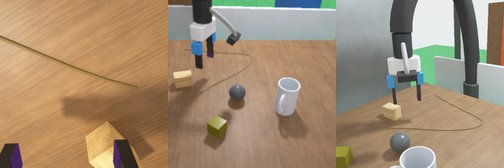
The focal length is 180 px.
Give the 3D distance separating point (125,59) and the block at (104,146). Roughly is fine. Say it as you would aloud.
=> Ten centimetres
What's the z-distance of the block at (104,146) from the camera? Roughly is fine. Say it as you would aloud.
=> Twenty centimetres
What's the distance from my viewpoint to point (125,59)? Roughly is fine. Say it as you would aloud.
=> Twenty centimetres
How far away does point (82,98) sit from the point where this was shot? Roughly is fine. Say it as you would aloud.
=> Twenty-one centimetres
